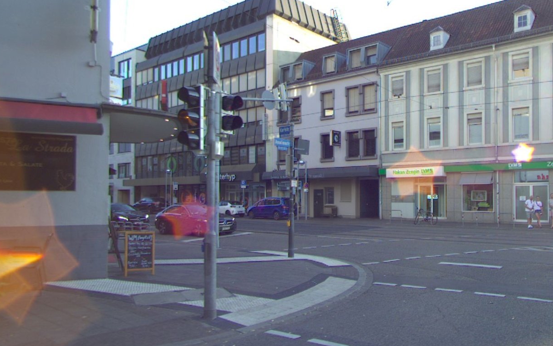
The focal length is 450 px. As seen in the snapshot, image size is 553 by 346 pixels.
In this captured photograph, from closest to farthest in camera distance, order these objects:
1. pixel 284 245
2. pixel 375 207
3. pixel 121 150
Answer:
1. pixel 284 245
2. pixel 375 207
3. pixel 121 150

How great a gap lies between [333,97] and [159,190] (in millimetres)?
27106

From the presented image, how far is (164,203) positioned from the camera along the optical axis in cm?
4772

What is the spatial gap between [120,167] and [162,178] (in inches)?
504

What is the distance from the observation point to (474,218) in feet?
82.7

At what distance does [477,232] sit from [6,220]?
1547cm

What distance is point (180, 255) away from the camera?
1238 cm

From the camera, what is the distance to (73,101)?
28.6ft

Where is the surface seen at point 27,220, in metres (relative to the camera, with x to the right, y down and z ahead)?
(-4.39, 0.82, 8.50)

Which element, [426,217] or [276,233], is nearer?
[276,233]

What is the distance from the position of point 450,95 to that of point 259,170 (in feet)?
59.4

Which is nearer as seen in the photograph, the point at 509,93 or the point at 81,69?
the point at 81,69

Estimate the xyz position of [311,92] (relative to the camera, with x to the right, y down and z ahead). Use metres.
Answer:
(3.09, -6.64, 38.56)

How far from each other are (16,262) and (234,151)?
124 ft

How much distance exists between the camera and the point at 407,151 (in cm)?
3188

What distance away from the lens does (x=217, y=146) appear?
20.2 ft

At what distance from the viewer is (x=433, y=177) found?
3238 centimetres

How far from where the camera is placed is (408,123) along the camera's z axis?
105 feet

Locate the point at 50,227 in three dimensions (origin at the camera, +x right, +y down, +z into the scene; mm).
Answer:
(-4053, 952, 8626)

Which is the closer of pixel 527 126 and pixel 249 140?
pixel 527 126

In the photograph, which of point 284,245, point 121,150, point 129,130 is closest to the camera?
point 129,130

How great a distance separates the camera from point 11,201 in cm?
844

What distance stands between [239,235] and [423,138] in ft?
58.8
